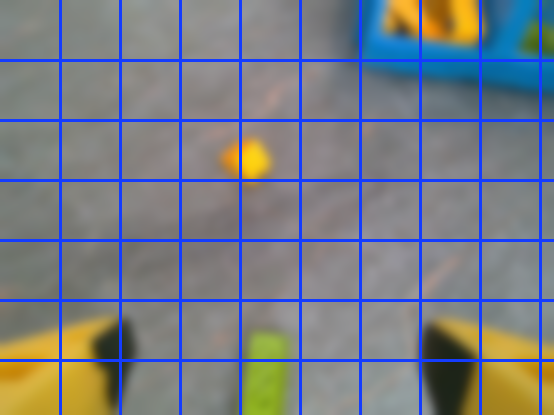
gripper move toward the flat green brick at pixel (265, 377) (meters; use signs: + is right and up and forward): [-0.009, -0.162, +0.111]
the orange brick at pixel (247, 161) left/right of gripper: left
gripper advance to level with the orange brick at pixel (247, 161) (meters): 0.243
